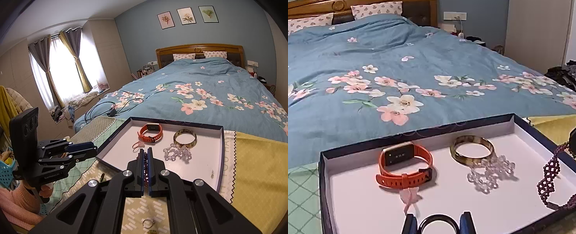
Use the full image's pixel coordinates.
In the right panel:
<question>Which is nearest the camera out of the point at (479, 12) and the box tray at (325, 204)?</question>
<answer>the box tray at (325, 204)</answer>
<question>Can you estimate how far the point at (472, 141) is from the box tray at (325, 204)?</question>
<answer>~22.4 centimeters</answer>
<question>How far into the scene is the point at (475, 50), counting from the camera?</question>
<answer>~131.1 centimeters</answer>
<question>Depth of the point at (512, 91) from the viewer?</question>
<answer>~80.5 centimeters</answer>
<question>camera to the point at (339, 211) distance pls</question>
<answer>~23.0 centimeters</answer>
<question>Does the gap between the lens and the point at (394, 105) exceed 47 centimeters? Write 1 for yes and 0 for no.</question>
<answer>1</answer>
